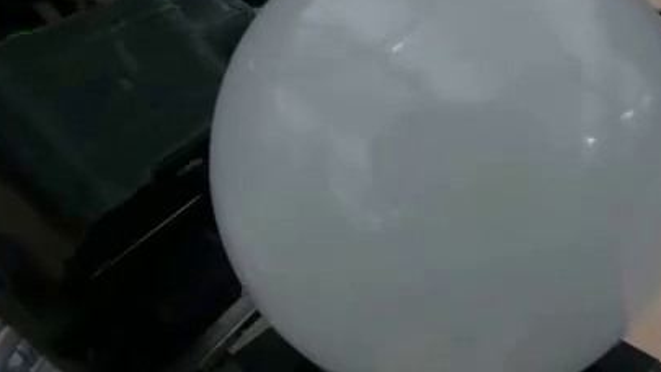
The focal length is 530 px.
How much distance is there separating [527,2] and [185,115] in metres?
0.064

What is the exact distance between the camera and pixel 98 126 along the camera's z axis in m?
0.097

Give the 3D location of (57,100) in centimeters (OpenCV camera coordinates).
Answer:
(-4.7, -1.5, 9.8)

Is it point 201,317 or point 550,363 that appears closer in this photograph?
point 550,363

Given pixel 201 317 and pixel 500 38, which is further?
pixel 201 317

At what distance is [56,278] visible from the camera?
0.103 meters

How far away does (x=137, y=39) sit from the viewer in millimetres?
108

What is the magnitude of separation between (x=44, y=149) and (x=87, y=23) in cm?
2.8

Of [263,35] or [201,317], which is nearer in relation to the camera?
[263,35]

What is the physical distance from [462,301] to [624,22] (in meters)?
0.037

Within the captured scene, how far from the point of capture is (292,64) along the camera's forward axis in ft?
0.207

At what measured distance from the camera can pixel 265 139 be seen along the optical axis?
63 millimetres

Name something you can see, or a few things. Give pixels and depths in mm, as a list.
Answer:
- white lightbulb [454,159]: 55 mm

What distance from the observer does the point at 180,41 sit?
109 mm

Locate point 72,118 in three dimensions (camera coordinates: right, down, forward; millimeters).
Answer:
(-44, -11, 97)

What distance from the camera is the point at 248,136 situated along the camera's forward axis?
64mm

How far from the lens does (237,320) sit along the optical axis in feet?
0.445

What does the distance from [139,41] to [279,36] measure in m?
0.052
